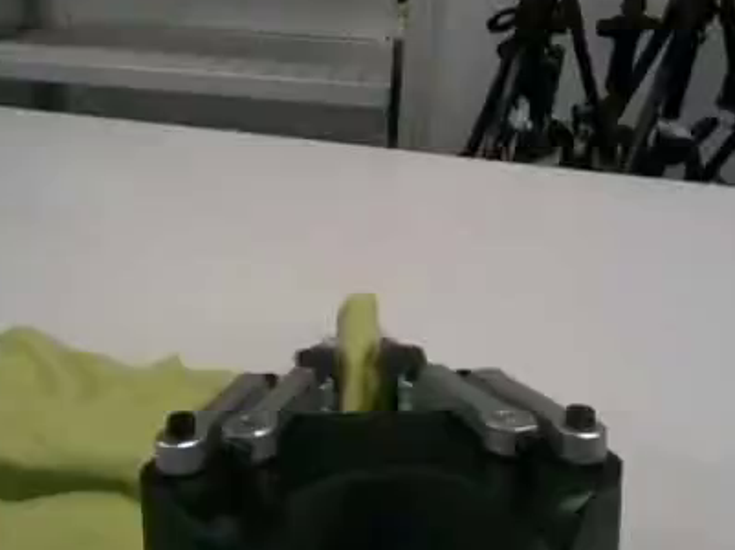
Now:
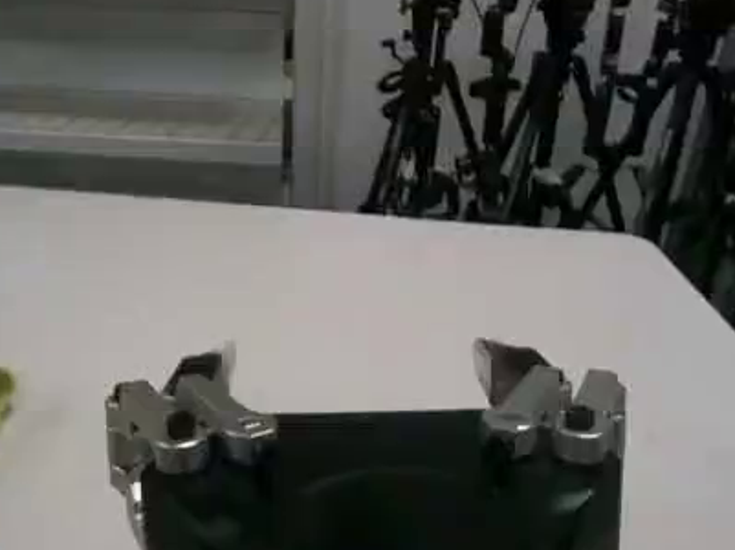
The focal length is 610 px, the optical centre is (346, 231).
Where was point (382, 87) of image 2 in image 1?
[492, 26]
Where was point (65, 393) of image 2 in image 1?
[191, 349]
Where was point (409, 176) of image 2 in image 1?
[520, 124]
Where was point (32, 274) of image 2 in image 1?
[144, 212]
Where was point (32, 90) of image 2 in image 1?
[127, 26]
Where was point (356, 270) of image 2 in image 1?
[500, 224]
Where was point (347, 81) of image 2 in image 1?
[451, 20]
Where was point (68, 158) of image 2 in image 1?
[162, 96]
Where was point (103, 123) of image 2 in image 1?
[200, 59]
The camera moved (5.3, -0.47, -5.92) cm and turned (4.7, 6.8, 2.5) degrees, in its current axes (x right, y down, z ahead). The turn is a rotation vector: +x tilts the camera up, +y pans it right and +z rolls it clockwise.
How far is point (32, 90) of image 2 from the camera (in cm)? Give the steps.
Same point in image 1: (127, 26)
Lens distortion: small
Corrected for the turn = (127, 26) rotated by (-4.7, -6.8, -2.5) degrees = (40, 83)
Disparity in x = 40 − 32 = 8 px, too small to triangulate
Depth by eye ≈ 144.4 cm
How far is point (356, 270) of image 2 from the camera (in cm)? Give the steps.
Same point in image 1: (500, 224)
Lens distortion: small
Corrected for the turn = (500, 224) rotated by (-4.7, -6.8, -2.5) degrees = (426, 269)
Disparity in x = 426 − 356 = 70 px
Pixels from centre = 426 − 346 = 80 px
Depth = (focal length × move right − pixels from centre × move ahead) ÷ disparity = (610 × 5.3 − 80 × (-5.92)) ÷ 70 = (3233 − (-473.6)) ÷ 70 = 3706.6 ÷ 70 = 53.0 cm
